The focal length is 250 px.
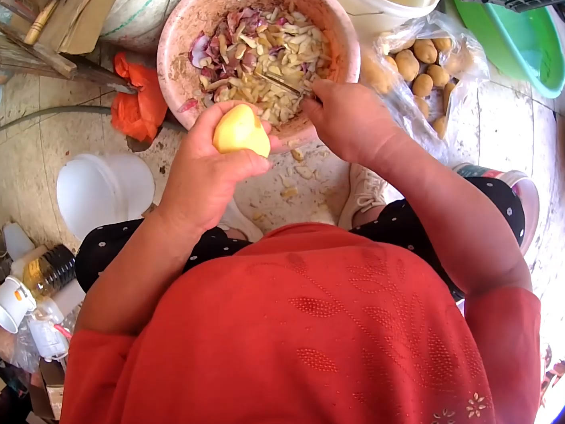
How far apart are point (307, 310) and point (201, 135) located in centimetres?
16.7

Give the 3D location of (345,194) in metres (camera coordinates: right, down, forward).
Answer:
(0.169, -0.045, 0.650)

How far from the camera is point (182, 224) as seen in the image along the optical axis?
0.644ft

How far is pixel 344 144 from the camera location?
0.23 m

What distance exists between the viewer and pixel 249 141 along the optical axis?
0.690ft

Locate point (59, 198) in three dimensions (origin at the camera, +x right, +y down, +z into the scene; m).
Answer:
(-0.574, -0.027, 0.446)

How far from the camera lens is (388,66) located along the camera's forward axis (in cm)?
44.0

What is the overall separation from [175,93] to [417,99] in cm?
56.1

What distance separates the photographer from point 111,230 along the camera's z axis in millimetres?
295

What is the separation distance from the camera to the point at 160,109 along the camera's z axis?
0.54 metres

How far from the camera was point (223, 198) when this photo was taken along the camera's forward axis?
7.85 inches

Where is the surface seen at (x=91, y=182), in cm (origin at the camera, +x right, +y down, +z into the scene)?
(-42.8, -6.2, 43.2)

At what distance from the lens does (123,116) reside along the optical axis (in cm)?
54.9

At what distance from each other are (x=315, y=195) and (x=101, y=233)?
1.683 ft

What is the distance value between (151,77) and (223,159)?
1.703ft

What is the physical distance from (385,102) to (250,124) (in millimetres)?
432

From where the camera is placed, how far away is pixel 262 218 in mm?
667
